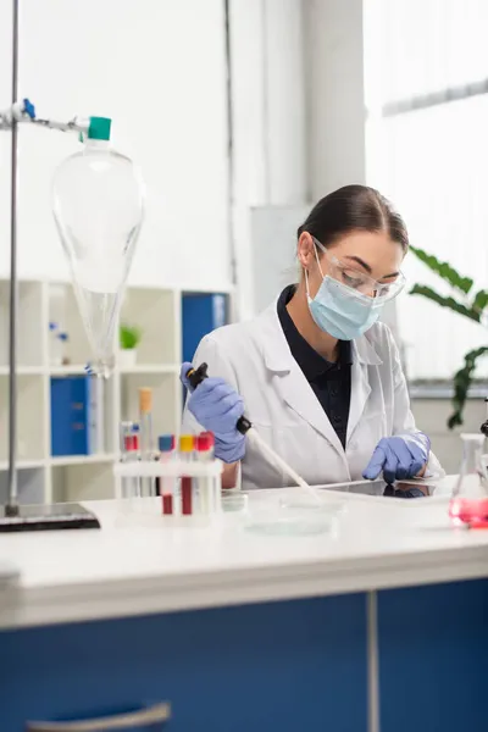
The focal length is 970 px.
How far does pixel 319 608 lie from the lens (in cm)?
113

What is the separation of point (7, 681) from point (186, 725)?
20 centimetres

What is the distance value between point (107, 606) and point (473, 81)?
12.1 feet

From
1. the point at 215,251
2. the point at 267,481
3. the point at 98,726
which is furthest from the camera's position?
the point at 215,251

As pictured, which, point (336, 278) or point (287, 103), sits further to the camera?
point (287, 103)

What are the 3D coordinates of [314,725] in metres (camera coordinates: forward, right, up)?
(1.12, 0.08, -0.42)

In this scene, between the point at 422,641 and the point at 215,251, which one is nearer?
the point at 422,641

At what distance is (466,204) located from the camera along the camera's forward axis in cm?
416

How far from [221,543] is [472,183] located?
3294 mm

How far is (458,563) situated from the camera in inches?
45.9

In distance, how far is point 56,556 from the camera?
1.09m

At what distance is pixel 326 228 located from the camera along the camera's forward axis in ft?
7.01

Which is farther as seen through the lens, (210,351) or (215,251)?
(215,251)

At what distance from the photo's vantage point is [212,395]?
167cm

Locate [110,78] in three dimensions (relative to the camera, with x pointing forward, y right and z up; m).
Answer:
(4.12, -0.57, 1.22)

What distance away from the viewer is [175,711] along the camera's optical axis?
41.1 inches

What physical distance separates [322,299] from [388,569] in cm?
105

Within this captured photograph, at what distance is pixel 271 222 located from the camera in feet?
14.9

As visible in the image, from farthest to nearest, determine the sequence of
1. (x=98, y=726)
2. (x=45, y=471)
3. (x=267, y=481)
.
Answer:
(x=45, y=471), (x=267, y=481), (x=98, y=726)

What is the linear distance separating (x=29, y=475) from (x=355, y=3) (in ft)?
8.98

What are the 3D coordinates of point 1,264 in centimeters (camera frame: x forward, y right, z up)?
(370, -92, 39)

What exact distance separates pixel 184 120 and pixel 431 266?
4.47 feet

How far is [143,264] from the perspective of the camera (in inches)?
163
